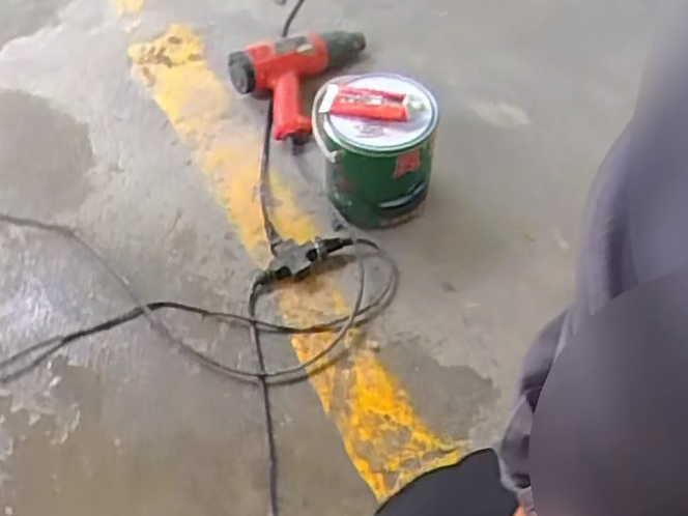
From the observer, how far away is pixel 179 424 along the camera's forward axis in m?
0.887

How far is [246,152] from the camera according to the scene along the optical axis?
1.180m

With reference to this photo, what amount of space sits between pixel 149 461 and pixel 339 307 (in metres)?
0.320

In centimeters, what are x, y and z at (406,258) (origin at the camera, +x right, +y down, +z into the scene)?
(9.8, 0.1, 112.8)

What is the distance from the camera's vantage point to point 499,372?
949 millimetres

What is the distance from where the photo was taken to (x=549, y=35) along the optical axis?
1.235m

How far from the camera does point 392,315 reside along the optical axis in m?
0.987

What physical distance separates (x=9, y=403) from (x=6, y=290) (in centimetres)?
19.0

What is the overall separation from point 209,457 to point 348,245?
0.360 metres

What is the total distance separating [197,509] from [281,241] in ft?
1.236

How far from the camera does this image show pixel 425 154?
39.15 inches

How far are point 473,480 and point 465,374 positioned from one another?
0.442 metres

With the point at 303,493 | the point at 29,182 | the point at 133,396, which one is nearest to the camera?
the point at 303,493

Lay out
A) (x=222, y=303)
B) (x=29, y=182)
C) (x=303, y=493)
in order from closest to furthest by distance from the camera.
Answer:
1. (x=303, y=493)
2. (x=222, y=303)
3. (x=29, y=182)

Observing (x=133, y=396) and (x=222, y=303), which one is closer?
(x=133, y=396)

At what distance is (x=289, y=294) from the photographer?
1000 millimetres

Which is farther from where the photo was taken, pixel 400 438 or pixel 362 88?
pixel 362 88

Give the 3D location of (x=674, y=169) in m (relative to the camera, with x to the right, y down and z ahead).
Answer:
(0.123, -0.033, 0.269)

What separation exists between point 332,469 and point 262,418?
0.367 ft

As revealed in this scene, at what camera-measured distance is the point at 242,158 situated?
117.7cm

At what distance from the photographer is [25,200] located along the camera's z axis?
1.136 metres

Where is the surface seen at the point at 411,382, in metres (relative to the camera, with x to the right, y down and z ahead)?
(0.087, 0.159, 0.922)

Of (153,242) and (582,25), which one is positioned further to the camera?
(582,25)
